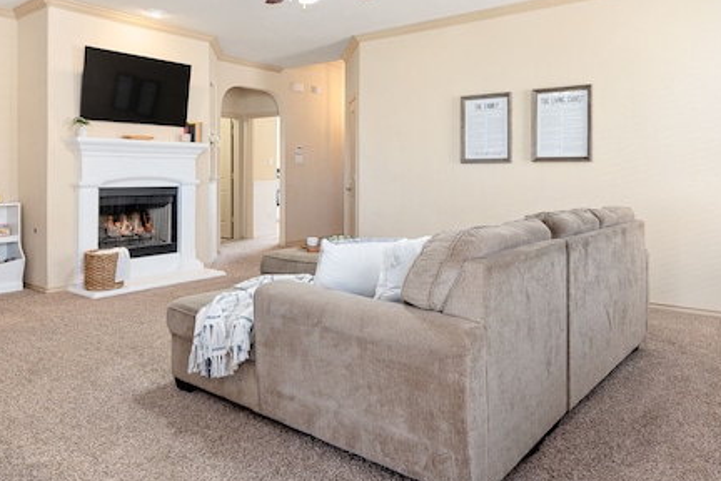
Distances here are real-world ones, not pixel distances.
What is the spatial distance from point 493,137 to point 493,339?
11.9 feet

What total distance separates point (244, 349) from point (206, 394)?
0.50m

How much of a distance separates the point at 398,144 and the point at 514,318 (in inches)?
154

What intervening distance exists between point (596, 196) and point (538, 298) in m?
3.00

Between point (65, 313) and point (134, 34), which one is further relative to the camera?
point (134, 34)

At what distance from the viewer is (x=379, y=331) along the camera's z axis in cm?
182

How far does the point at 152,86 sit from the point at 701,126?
15.0ft

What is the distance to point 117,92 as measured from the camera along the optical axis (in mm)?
4825

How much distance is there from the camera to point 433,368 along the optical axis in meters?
1.71

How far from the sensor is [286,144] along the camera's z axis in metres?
7.66

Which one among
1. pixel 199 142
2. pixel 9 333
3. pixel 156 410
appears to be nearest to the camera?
pixel 156 410

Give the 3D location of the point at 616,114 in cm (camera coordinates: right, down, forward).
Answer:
(199, -100, 455)

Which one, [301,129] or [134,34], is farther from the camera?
[301,129]

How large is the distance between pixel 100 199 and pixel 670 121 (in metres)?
4.75

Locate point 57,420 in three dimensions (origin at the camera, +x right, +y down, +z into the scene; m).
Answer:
(-1.26, 0.74, 2.23)

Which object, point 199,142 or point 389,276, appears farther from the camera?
point 199,142

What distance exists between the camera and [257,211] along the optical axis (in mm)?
8888

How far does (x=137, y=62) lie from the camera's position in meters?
4.93

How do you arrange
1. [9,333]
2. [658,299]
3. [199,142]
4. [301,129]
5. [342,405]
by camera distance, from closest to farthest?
[342,405], [9,333], [658,299], [199,142], [301,129]

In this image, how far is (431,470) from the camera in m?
1.77

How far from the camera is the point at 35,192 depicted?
15.0 feet

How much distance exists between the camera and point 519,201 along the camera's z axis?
5.02 metres

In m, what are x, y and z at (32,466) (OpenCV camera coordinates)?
(-1.15, 0.79, 1.88)
